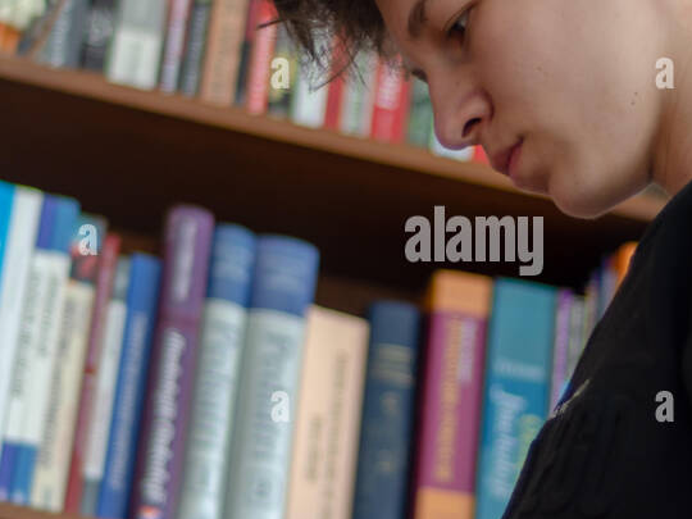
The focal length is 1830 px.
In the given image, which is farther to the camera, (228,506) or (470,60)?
(228,506)

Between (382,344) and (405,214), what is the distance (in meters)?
0.16

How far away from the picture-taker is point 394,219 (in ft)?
6.24

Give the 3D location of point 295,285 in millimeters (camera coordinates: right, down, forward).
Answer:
(-49, 25, 1780)

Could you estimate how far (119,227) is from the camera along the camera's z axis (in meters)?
2.00

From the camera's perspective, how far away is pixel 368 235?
194 centimetres

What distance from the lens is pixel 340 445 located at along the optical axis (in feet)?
5.70

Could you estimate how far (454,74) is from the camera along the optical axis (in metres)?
1.07

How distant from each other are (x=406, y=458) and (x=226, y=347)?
0.67ft

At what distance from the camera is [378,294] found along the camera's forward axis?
6.76ft

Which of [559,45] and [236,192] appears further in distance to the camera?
[236,192]

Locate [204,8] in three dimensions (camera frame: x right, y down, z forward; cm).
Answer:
(-14, -25, 186)

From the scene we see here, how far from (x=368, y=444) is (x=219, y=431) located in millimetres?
147

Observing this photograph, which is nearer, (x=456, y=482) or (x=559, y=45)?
(x=559, y=45)

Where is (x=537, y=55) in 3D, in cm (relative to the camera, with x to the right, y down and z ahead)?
(11, -11, 101)

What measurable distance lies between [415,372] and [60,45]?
47cm

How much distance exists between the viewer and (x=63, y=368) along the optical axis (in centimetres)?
170

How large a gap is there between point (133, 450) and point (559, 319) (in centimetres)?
44

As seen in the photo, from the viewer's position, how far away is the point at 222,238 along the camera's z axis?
69.9 inches

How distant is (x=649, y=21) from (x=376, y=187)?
2.78 feet

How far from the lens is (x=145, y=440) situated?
1.70 m
